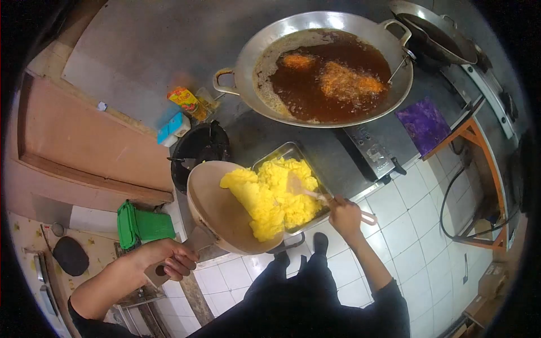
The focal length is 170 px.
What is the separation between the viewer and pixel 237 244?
45.8cm

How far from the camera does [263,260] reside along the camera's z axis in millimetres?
1368

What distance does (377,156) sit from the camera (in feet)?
1.626

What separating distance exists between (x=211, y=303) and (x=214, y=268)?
50.4 cm

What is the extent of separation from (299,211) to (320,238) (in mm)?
743

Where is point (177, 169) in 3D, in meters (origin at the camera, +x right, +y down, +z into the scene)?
(-0.395, -0.017, 0.676)

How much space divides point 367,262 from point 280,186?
1.275ft

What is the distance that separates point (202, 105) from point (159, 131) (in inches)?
12.11

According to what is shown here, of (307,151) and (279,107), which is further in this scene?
(307,151)

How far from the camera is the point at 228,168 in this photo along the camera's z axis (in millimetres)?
561

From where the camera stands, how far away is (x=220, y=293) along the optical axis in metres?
1.426

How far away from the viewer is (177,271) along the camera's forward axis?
193mm

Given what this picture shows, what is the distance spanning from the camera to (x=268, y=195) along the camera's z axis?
1.851 feet

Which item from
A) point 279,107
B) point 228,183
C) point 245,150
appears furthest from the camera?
point 245,150

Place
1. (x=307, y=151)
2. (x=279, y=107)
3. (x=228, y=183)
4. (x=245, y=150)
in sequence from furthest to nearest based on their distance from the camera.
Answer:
(x=245, y=150) > (x=307, y=151) > (x=228, y=183) > (x=279, y=107)

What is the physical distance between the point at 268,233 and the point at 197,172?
30.4 centimetres

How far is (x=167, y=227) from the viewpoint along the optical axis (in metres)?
1.526

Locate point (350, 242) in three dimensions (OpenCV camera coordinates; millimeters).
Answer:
(204, 171, 370)

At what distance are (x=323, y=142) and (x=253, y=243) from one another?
44.1 cm

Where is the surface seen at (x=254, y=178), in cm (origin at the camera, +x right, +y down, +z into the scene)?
(-4.8, 1.8, 56.5)

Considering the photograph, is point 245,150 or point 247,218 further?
point 245,150

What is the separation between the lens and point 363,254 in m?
0.341

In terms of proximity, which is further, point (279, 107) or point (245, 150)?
point (245, 150)
